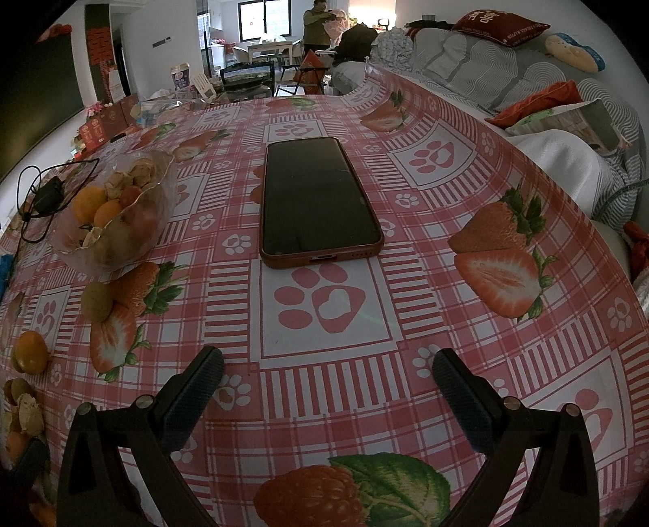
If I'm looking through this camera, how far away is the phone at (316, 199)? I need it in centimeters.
16.6 cm, roughly.
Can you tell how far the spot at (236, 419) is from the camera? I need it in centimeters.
It's 9.3 cm away.
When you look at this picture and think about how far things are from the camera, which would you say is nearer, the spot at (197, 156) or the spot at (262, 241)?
Closer: the spot at (262, 241)
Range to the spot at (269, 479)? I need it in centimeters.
Estimated at 7.7 cm.
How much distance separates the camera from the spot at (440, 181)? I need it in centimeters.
The camera is 18.3 cm from the spot at (440, 181).
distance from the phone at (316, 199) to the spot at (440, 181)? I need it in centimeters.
The distance is about 10.7 cm.
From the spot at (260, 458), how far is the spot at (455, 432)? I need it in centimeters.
Approximately 8.7 cm.
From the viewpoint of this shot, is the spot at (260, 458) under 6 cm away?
no
